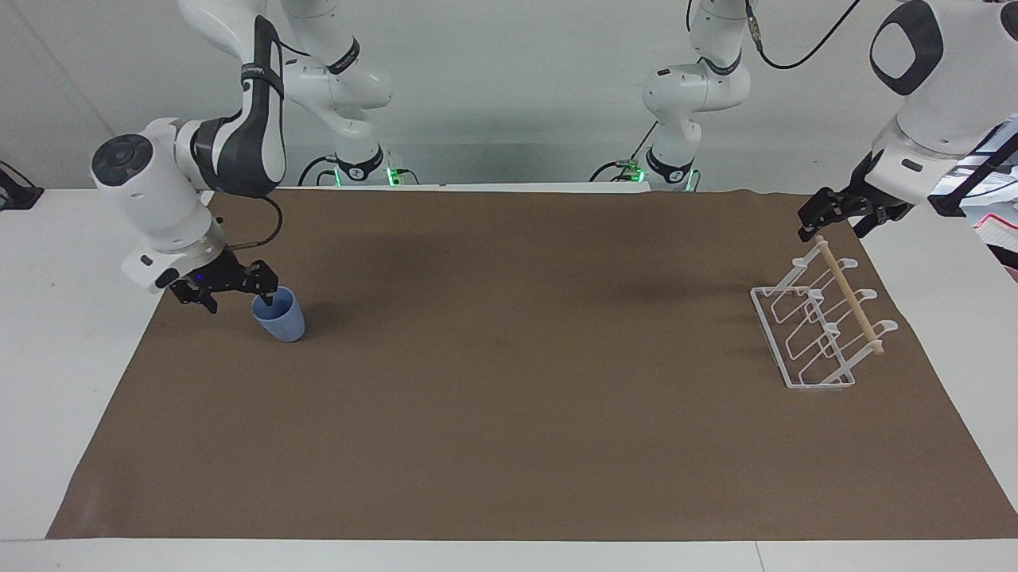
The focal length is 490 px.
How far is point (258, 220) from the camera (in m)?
1.171
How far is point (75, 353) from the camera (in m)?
0.956
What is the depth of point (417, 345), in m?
0.986
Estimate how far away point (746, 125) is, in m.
1.851
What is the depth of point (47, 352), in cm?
95.9
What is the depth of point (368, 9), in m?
1.465
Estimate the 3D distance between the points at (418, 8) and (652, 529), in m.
1.493
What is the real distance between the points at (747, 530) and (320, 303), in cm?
90.0
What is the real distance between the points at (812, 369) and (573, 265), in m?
0.517
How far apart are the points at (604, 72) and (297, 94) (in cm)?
101.4
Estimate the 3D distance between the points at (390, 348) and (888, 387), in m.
0.979
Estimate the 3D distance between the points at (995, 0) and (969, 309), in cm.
84.1
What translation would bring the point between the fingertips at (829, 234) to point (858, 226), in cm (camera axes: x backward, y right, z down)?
0.0, 4.4, -1.2
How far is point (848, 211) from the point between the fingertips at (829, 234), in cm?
8.3
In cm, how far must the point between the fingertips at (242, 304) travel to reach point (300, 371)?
17.3
